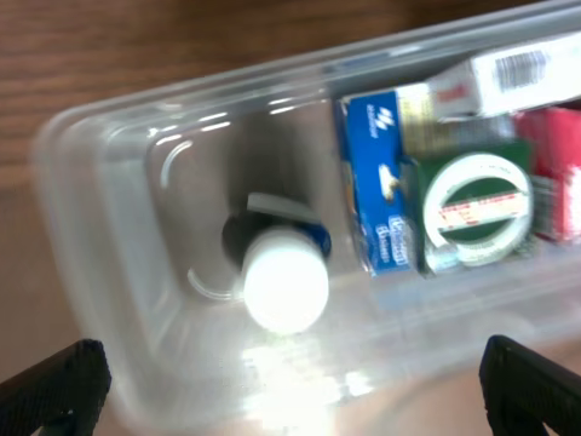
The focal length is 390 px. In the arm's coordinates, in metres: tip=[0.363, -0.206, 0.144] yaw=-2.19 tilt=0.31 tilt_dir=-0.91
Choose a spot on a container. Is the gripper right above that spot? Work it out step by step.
Container: at (154, 158)
Going straight down, the gripper lands at: (271, 298)
Gap right in the picture ~ -0.064 m
Gap up in the picture ~ 0.047 m
Picture right, in the arm's axes = (cos(yaw), sin(yaw)) = (cos(-2.19), sin(-2.19)) = (-0.580, -0.814)
Picture up, in the arm's axes = (-sin(yaw), cos(yaw)) = (0.814, -0.580)
Move = gap right * picture right + gap up * picture up = -0.064 * (-0.580, -0.814) + 0.047 * (0.814, -0.580) = (0.075, 0.025) m
Target = tip + move = (0.363, -0.206) + (0.075, 0.025) = (0.438, -0.181) m
Length of the move = sqrt(0.075**2 + 0.025**2) = 0.079 m
Lined up (within 0.02 m)? 0.079 >= 0.02, so no
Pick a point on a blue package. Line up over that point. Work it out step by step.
Blue package: at (367, 113)
Going straight down, the gripper lands at: (271, 298)
Gap right in the picture ~ 0.055 m
Gap up in the picture ~ 0.071 m
Picture right, in the arm's axes = (cos(yaw), sin(yaw)) = (cos(-2.19), sin(-2.19)) = (-0.580, -0.814)
Picture up, in the arm's axes = (-sin(yaw), cos(yaw)) = (0.814, -0.580)
Move = gap right * picture right + gap up * picture up = 0.055 * (-0.580, -0.814) + 0.071 * (0.814, -0.580) = (0.026, -0.086) m
Target = tip + move = (0.363, -0.206) + (0.026, -0.086) = (0.389, -0.292) m
Length of the move = sqrt(0.026**2 + (-0.086)**2) = 0.090 m
Lined up before moving (within 0.02 m)? 0.090 >= 0.02, so no
